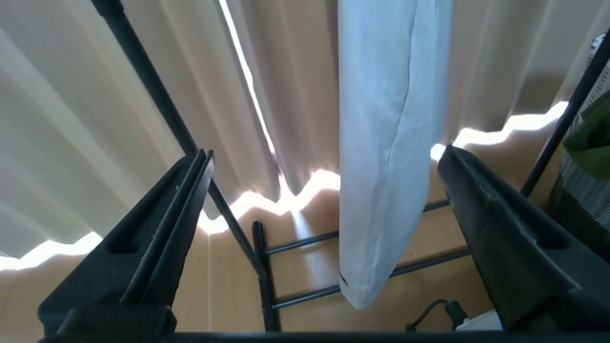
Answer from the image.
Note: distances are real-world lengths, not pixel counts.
From the spot at 306,122, how far is the spot at 603,310?
803 mm or so.
Could you estimate how far the spot at 262,210 is from the camera?
Approximately 1037 mm.
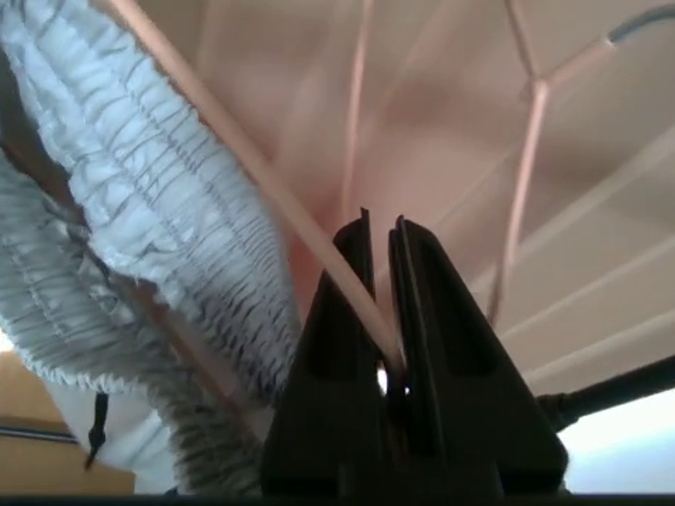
From the spot at 353,49, how far is the spot at 435,34?
83 mm or so.
Could you estimate how far the spot at 478,179 is from the camera?
Approximately 612 mm.
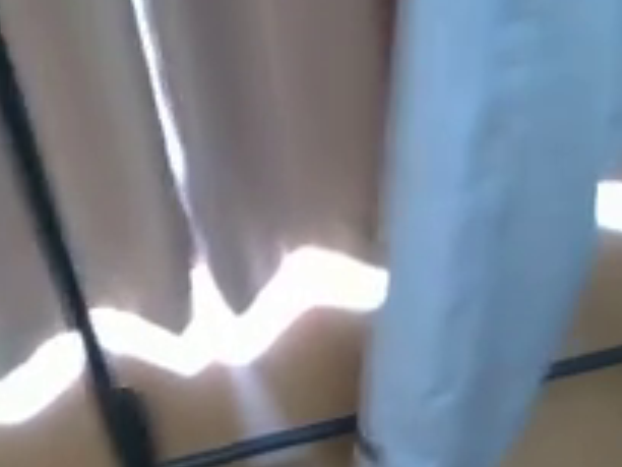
From the spot at 74,38, how far is the spot at 321,270?
389 mm or so.
Could you estimate how far the spot at 315,35 is from the camera?
Approximately 957 mm.
